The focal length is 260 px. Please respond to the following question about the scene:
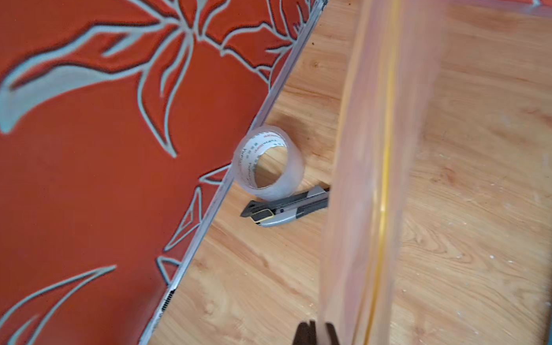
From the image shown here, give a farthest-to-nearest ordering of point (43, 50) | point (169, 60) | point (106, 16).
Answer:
1. point (169, 60)
2. point (106, 16)
3. point (43, 50)

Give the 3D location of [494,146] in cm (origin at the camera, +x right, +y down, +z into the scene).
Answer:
(26.8, -3.1, 28.8)

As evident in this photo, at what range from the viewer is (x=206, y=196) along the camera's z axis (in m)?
0.443

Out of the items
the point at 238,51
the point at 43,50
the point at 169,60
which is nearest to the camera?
the point at 43,50

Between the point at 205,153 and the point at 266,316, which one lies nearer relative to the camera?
the point at 266,316

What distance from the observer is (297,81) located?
452 millimetres

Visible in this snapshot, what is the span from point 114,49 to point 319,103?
25.6 cm

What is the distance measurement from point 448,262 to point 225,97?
366 millimetres

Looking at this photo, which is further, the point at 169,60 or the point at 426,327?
the point at 169,60

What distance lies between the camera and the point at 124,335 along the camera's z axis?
0.414m

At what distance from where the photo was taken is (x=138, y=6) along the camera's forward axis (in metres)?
0.305

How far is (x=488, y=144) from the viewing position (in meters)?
0.292

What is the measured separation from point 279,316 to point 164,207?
21.0 centimetres

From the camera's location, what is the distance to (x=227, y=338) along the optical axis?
1.184ft

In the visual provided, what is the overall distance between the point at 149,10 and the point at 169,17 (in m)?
0.021

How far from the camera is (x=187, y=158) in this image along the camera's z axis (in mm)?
401

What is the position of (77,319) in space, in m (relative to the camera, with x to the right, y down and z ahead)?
(-0.235, 0.168, 0.357)

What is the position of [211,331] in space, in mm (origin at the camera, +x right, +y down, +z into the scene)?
(-85, 205, 374)

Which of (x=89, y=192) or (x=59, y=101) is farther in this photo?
(x=89, y=192)

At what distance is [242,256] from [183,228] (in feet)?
0.345

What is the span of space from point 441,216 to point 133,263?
1.330 ft

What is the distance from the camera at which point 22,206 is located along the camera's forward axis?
28.1cm

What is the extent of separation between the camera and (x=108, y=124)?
0.314 metres
